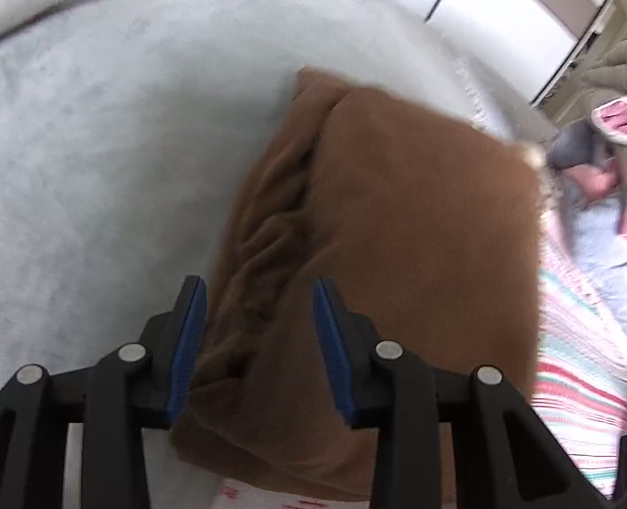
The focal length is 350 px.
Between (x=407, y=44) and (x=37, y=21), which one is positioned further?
(x=407, y=44)

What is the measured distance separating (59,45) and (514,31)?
2056mm

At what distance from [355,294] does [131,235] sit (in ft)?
0.465

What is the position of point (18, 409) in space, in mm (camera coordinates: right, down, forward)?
(-60, 38, 49)

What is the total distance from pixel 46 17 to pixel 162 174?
0.230m

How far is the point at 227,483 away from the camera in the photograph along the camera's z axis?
158 mm

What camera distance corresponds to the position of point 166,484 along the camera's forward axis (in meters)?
0.143

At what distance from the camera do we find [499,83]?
94.8 centimetres

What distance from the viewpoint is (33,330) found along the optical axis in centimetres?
14.1

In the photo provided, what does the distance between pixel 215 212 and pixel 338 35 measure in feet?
1.557

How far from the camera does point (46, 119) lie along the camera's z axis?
0.624 ft

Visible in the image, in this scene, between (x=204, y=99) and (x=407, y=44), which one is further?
(x=407, y=44)

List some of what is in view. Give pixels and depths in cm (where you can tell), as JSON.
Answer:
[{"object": "grey plush bed cover", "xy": [16, 212], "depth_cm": 15.7}, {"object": "folded brown garment", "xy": [414, 239]}]

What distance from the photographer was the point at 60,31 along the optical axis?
0.713ft

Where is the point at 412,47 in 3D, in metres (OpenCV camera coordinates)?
(0.264, -0.493, 0.721)

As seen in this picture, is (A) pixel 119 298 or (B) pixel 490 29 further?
(B) pixel 490 29

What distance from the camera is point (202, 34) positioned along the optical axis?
0.336 meters

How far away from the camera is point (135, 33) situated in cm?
27.8
